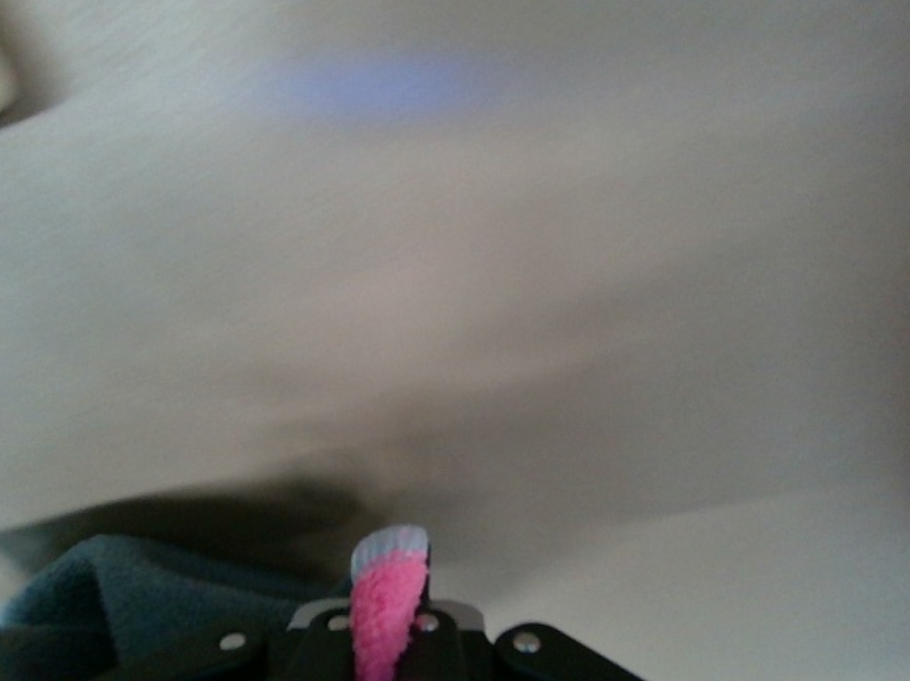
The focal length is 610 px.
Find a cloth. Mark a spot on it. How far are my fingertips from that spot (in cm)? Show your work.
Where the fingertips would meet: pixel (401, 578), depth ≈ 16.4 cm
Cloth: pixel (388, 614), depth ≈ 12.0 cm
Forward = object depth - fingertip depth = 12.0 - 16.4 = -4.4 cm
Right of the fingertips ≈ 0.0 cm
Down from the fingertips ≈ -0.9 cm
Distance = √(forward² + right² + down²) = √((-4.4)² + 0.0² + (-0.9)²) = 4.5 cm
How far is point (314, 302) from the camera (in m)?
0.14
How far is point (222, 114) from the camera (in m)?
0.12
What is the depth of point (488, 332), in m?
0.14
